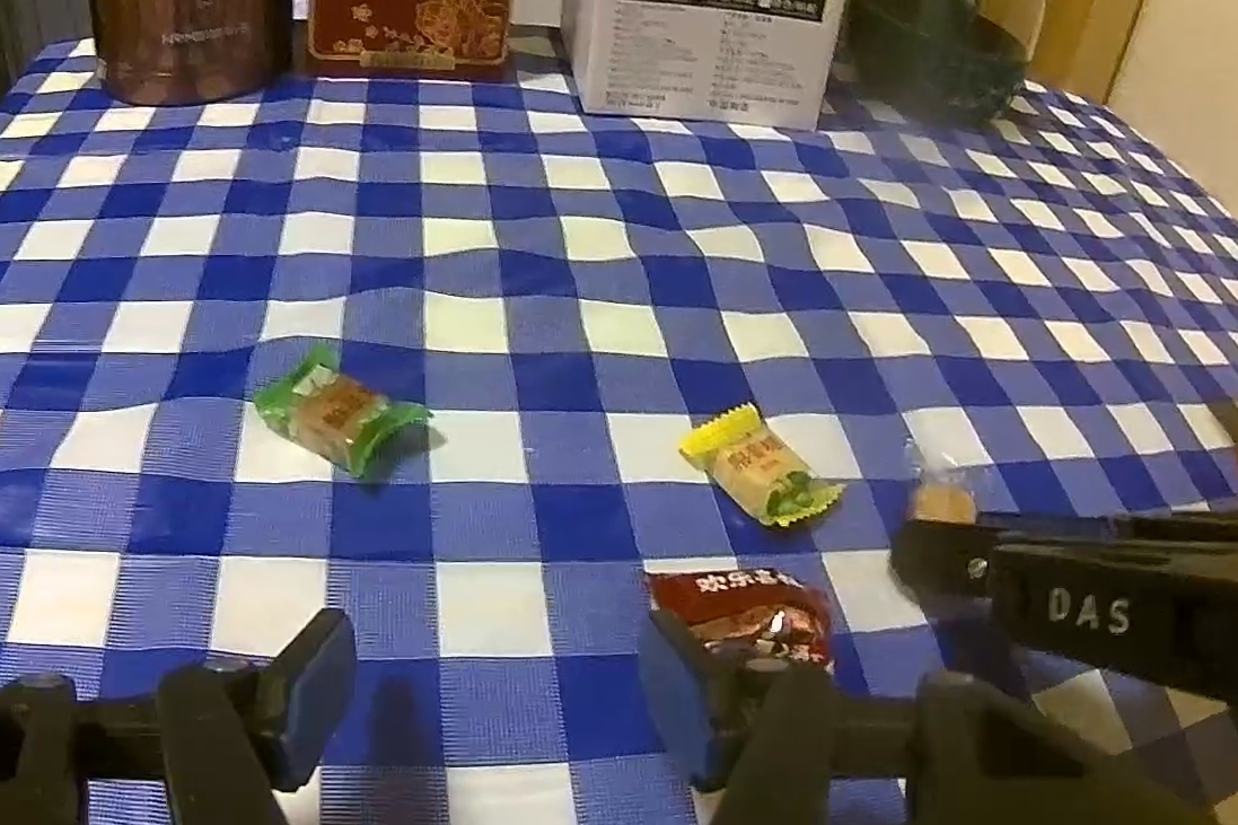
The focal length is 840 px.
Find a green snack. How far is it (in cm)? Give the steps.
Pixel: (318, 407)
Edges: (313, 451), (356, 381)
Apparent size = √((356 − 313)² + (451 − 381)²) = 82 px
Real size ≈ 2.4 cm
Depth = focal length × real size / apparent size = 840 × 2.4 / 82 = 24.6 cm
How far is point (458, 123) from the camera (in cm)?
39.2
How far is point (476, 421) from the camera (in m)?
0.251
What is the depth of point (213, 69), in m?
0.383
